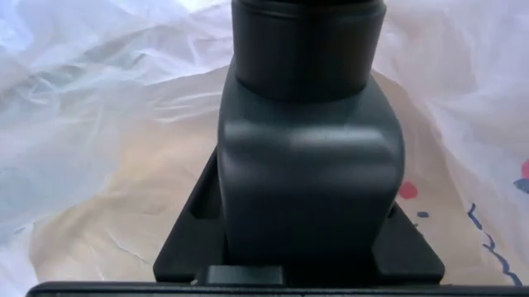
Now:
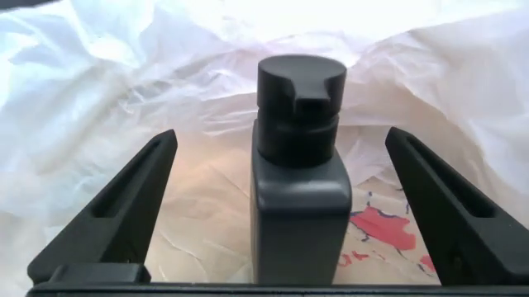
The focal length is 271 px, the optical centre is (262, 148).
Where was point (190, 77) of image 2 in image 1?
[108, 60]
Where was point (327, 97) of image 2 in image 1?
moved
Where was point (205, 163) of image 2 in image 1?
[160, 153]
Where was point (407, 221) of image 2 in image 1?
hidden
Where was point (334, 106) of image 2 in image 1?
moved
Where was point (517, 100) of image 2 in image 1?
[473, 72]
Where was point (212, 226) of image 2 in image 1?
[162, 221]
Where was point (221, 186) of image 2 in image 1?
[177, 177]
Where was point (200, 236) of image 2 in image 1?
[149, 232]
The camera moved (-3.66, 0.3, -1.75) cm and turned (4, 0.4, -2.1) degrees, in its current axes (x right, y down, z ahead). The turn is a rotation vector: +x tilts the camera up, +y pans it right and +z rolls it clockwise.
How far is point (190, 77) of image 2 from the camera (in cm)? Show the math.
Same point in image 1: (108, 60)
Lens distortion: small
Without the rotation = (108, 60) rotated by (-4, -0.4, 2.1) degrees = (112, 75)
Disparity in x = 112 - 190 = -78 px
Pixels from centre = 112 - 262 = -150 px
Depth = (focal length · move right - pixels from centre · move ahead) / disparity = (271 · (-3.66) - (-150) · (-1.75)) / (-78) = (-991.86 - 262.5) / (-78) = -1254.36 / (-78) = 16.1 cm
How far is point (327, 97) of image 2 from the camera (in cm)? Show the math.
Same point in image 1: it moved, so can't triangulate
Depth ≈ 8.5 cm
